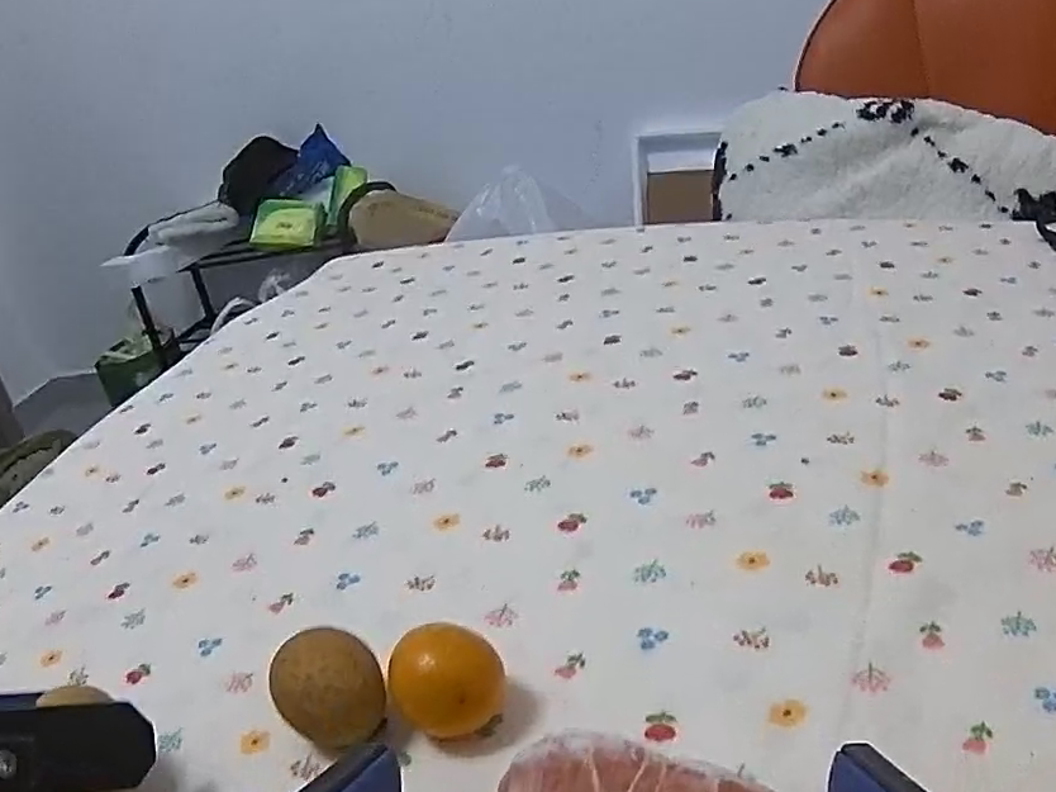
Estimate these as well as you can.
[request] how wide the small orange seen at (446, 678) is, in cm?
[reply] 2.5 cm.
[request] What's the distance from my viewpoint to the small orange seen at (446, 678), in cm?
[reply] 18.8 cm.
